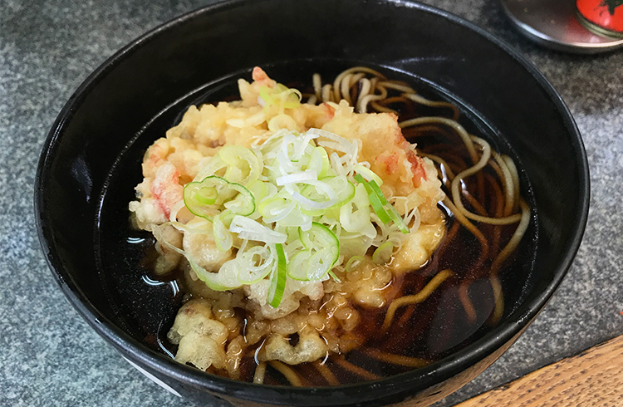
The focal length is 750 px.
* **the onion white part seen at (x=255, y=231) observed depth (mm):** 230
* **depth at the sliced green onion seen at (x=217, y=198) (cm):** 23.9
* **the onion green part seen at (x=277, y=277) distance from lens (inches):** 8.9
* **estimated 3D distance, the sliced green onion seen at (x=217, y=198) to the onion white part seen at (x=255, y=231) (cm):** 1.9
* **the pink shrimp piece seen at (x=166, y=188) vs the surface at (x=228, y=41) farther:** surface at (x=228, y=41)
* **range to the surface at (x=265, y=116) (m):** 0.265
